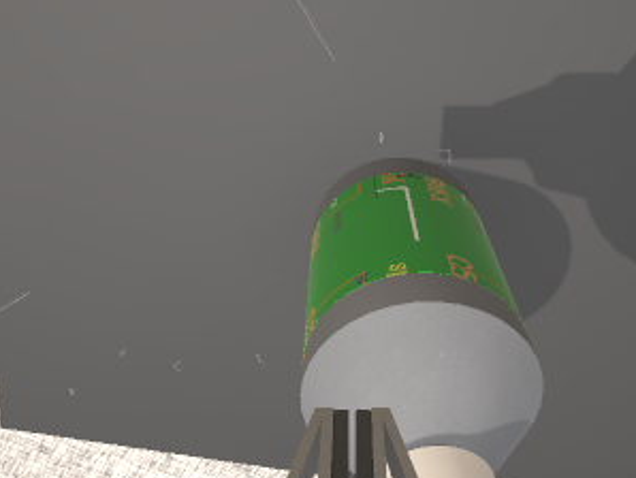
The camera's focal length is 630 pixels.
How far is the bottle near [421, 340] located from the spot at pixel [496, 402]? Answer: 0.025 m.
Between the spot at pixel [161, 84] and the bottle near [421, 340], which is further from where the shot was taken? Answer: The spot at pixel [161, 84].
Find the distance between the spot at pixel [278, 451] and the camera. Answer: 0.335 m.
